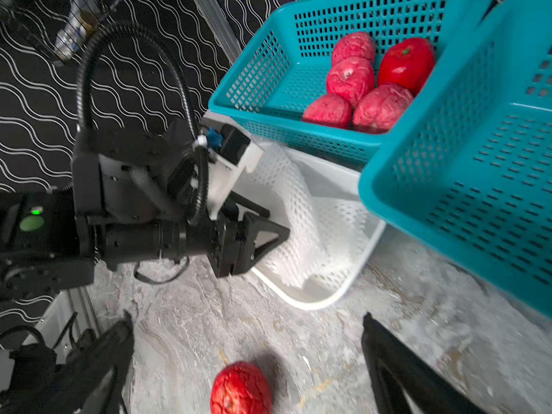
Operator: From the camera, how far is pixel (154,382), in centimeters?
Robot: 34.3
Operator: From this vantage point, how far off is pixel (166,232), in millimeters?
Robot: 218
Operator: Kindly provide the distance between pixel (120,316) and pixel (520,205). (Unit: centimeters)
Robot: 61.1
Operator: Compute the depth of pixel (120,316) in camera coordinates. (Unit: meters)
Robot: 0.427
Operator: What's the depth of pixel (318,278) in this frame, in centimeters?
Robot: 28.7
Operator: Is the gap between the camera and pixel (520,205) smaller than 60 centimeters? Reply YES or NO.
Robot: YES
